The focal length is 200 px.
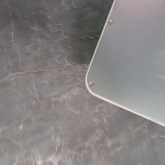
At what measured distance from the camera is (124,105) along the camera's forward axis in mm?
142

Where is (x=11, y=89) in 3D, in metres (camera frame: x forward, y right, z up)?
(0.144, -0.051, -0.004)

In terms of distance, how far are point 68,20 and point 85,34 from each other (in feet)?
0.062

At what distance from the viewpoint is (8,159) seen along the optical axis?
14.8cm

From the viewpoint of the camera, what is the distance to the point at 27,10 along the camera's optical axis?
14.3 centimetres

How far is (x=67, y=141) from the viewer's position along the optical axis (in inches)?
6.74

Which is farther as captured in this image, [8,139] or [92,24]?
[92,24]

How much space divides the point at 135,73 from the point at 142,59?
0.035ft

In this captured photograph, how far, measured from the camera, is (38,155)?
0.524 feet

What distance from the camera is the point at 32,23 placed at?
146 mm

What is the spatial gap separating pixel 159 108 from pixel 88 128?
0.208 feet

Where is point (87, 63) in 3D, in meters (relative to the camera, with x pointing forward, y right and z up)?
(0.173, 0.004, 0.016)

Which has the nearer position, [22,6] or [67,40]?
[22,6]

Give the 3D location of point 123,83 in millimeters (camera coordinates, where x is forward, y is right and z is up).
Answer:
(141, 28, 0)

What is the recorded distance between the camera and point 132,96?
0.468ft

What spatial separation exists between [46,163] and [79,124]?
39 mm

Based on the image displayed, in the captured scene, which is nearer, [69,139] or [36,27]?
[36,27]

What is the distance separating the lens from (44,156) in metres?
0.162

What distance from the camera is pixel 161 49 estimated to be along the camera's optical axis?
145mm

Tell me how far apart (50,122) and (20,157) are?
3.2 centimetres
